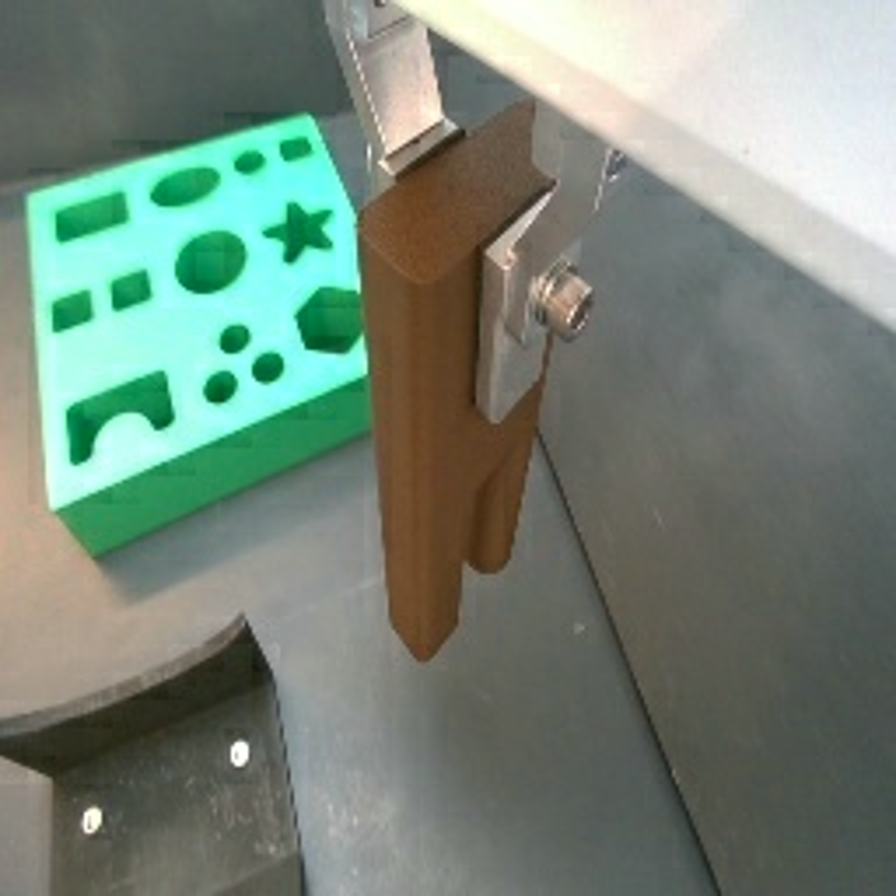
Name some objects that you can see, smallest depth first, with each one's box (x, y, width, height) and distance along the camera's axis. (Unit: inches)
black plastic bracket: [0, 620, 304, 276]; 11.5 in
green shape sorting board: [28, 116, 340, 437]; 14.9 in

